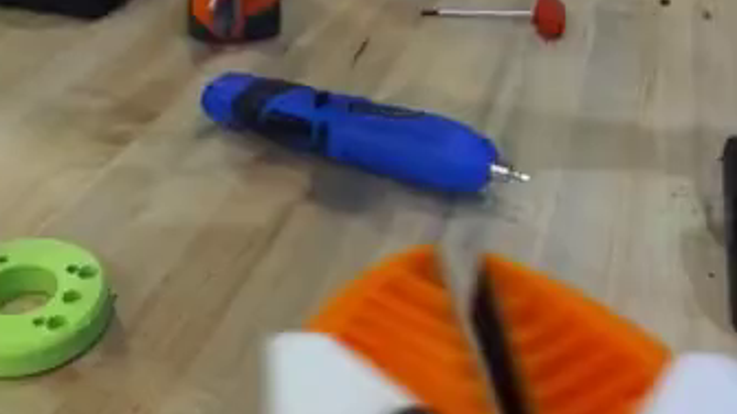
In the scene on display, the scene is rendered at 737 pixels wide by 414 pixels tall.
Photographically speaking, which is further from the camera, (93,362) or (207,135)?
(207,135)

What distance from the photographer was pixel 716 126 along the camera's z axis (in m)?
0.61

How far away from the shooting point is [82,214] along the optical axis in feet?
1.55

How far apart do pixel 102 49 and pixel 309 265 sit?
1.088 feet

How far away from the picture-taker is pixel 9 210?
47.1cm

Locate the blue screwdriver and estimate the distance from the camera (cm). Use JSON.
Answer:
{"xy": [355, 131], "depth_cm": 50.8}

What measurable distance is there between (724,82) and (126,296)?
49.8 centimetres

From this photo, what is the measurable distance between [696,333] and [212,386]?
0.24 m

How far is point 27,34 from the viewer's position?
26.76 inches

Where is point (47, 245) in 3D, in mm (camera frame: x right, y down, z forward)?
(-173, 20, 414)

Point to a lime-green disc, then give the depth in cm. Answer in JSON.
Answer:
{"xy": [20, 304], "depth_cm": 39.9}

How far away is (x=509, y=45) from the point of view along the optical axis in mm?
712

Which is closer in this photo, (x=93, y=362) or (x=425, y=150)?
(x=93, y=362)

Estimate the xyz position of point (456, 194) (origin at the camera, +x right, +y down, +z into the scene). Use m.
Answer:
(0.054, -0.007, 0.518)

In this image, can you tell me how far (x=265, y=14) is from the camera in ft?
2.24

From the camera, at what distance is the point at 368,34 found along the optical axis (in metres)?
0.71

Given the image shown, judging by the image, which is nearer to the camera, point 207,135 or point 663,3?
point 207,135

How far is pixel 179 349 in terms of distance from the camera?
38.8 centimetres

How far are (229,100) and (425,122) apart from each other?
0.451 feet
